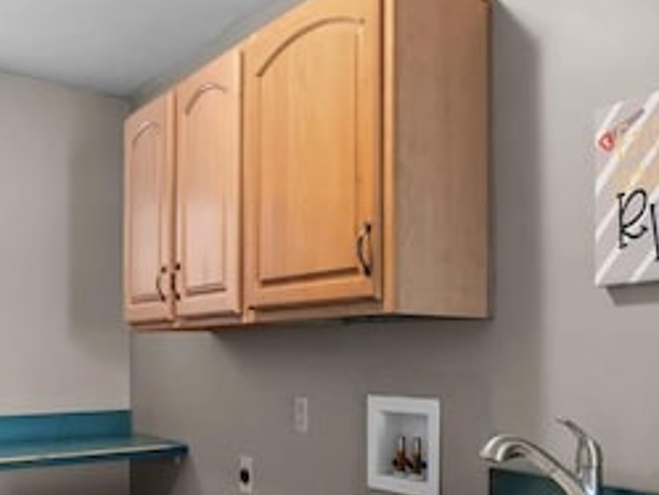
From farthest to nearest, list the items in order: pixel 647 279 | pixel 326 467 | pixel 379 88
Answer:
pixel 326 467
pixel 379 88
pixel 647 279

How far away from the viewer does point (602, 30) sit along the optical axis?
162 centimetres

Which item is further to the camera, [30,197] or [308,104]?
[30,197]

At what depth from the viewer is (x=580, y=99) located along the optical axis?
5.38 feet

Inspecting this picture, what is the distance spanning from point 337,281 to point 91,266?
2276 mm

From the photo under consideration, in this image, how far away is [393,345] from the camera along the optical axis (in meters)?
2.13

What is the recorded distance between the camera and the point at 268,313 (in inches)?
82.4

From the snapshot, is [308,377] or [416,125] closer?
[416,125]

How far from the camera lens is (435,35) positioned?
1776mm

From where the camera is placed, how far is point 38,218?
368cm

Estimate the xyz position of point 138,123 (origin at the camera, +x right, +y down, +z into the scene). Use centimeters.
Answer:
(-62, -40, 289)

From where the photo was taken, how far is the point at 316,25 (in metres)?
1.94

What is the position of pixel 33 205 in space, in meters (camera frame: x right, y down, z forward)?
(-1.23, -0.15, 3.67)

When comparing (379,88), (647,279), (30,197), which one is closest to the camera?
(647,279)

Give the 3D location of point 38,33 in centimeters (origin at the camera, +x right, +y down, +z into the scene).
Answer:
(-102, -75, 321)

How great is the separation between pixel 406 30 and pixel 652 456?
1.01m

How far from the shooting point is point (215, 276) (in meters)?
2.31

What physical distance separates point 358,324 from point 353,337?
0.05 meters

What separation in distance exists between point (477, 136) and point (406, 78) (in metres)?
0.23

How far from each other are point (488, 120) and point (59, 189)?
2419mm

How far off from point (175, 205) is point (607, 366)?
1.52 metres

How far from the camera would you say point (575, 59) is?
1.66 metres
